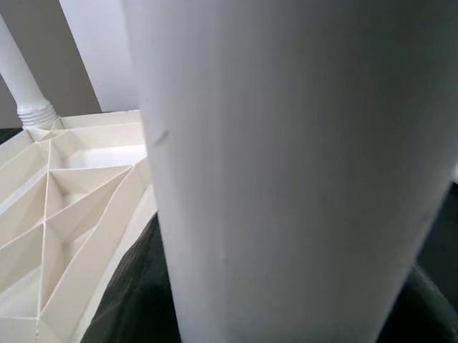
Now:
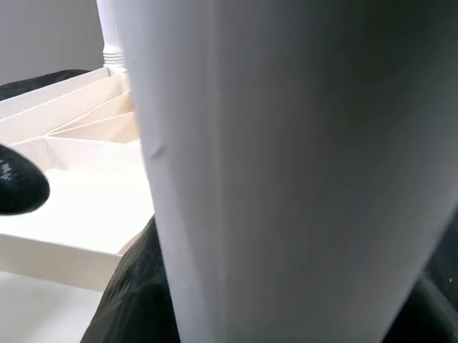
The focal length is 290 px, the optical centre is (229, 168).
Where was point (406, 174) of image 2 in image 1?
out of view
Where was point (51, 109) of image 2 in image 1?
out of view
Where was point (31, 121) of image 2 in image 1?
out of view
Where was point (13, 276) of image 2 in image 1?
out of view
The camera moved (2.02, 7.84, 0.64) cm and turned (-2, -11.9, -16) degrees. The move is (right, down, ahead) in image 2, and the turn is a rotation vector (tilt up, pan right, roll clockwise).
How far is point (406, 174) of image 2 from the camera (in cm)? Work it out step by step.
Match in image 1: out of view, so can't triangulate
Depth by eye ≈ 4.9 cm
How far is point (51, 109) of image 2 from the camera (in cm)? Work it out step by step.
Match in image 1: out of view, so can't triangulate
Depth by eye ≈ 36.2 cm
